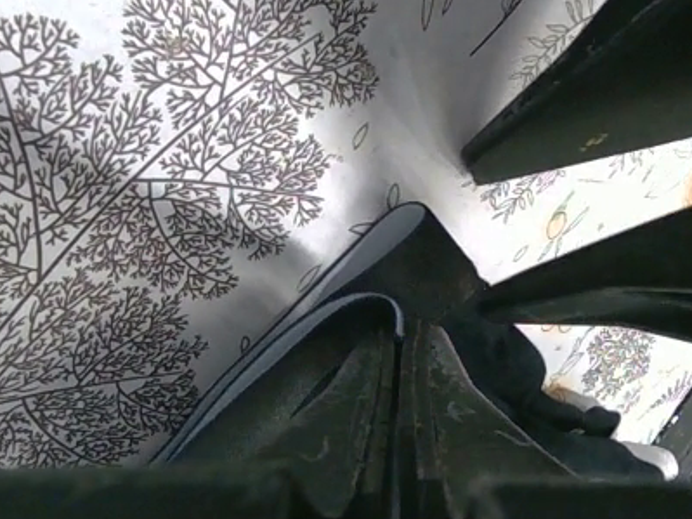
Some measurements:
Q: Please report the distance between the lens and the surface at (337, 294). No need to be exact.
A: Estimated at 17 centimetres.
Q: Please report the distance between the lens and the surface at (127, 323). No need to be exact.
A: Estimated at 14 centimetres.
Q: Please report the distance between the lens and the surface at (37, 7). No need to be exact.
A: Estimated at 11 centimetres.
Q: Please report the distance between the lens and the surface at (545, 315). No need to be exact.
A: Estimated at 15 centimetres.
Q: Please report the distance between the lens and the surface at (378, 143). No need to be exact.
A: Estimated at 16 centimetres.
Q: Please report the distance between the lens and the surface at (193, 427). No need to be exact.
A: Estimated at 16 centimetres.
